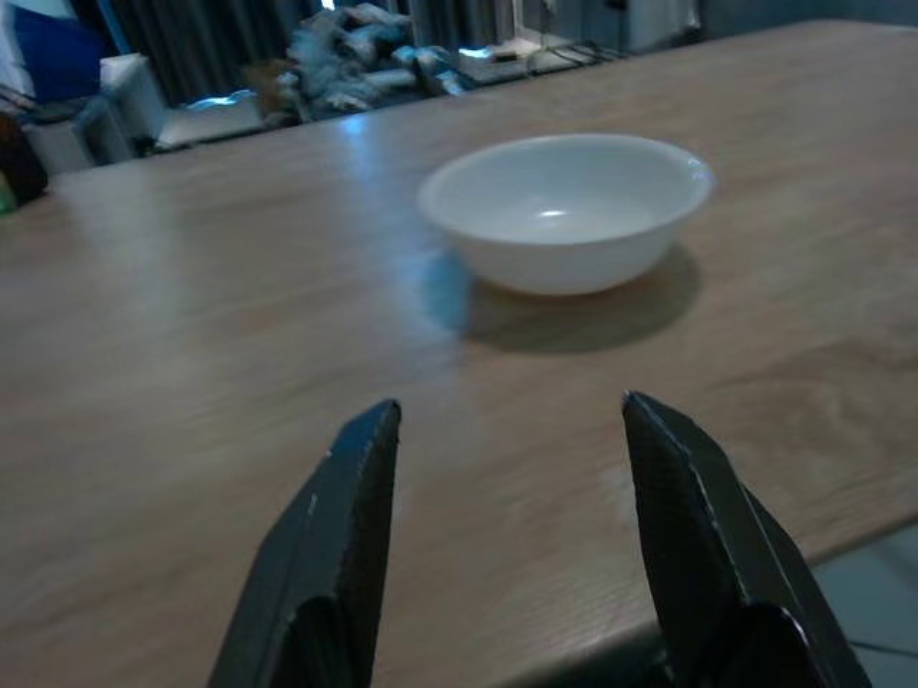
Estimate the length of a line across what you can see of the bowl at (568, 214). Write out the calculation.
Physical size ≈ 12.8 cm
Edges: (422, 214), (693, 214)
Apparent size = 693 − 422 = 271 px
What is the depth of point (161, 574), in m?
0.190
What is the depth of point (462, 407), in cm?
23.6
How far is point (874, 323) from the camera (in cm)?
24.7
